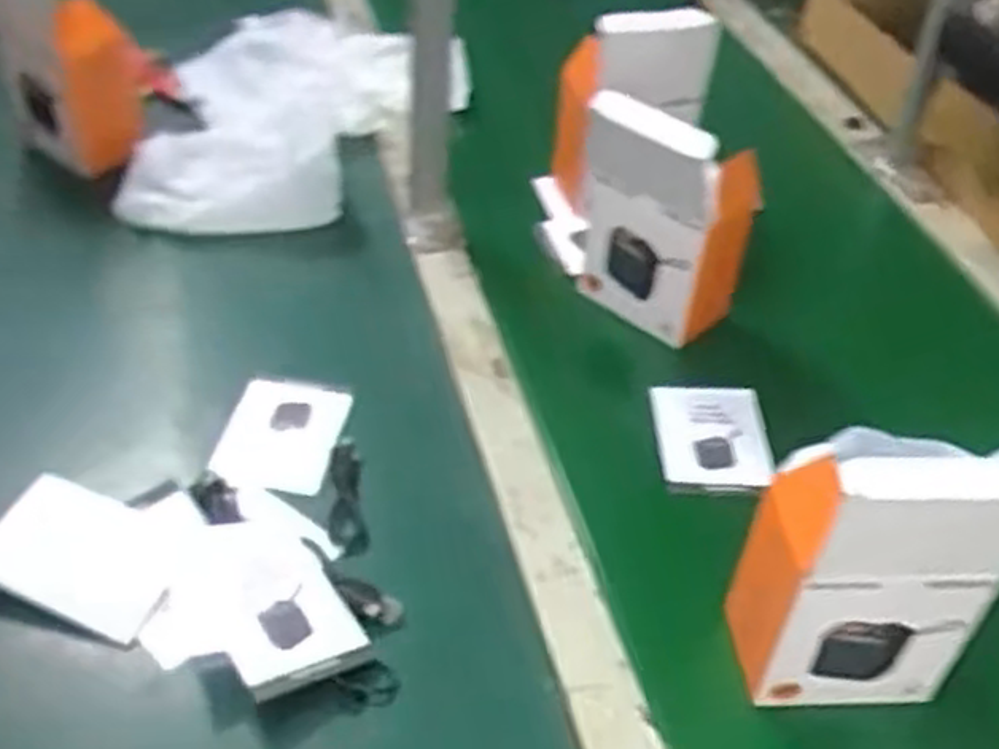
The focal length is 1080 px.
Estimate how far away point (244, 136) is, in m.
0.935
